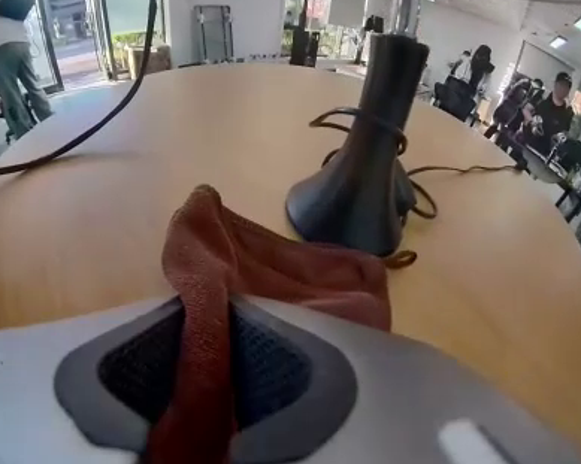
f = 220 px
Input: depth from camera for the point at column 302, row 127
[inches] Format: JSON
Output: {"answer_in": 11}
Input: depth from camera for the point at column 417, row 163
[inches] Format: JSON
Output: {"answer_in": 11}
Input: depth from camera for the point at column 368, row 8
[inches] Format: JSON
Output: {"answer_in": 150}
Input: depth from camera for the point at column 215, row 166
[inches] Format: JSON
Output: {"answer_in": 8}
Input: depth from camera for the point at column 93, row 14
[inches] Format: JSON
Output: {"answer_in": 52}
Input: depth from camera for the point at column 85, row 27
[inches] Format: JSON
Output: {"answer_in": 55}
